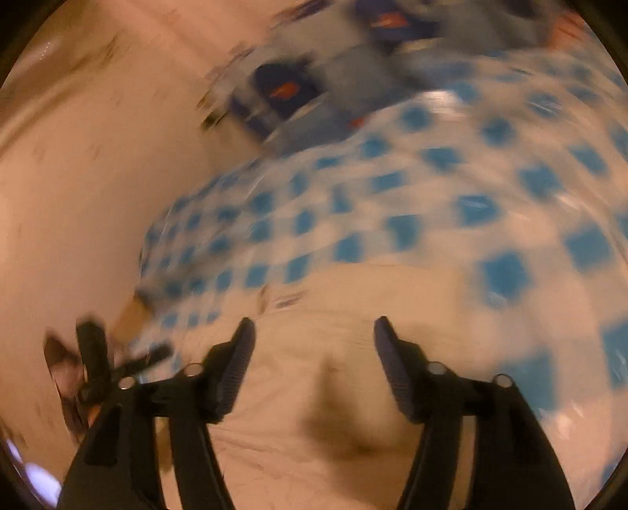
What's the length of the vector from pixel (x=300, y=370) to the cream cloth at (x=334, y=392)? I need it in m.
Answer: 0.070 meters
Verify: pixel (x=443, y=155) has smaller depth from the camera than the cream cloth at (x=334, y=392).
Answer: nope
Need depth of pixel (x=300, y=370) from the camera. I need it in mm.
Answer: 292 millimeters
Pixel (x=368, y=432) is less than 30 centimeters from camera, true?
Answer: yep
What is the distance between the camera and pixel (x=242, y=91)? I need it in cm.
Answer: 61.4 centimeters
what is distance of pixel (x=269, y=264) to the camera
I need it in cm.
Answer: 51.2 centimeters
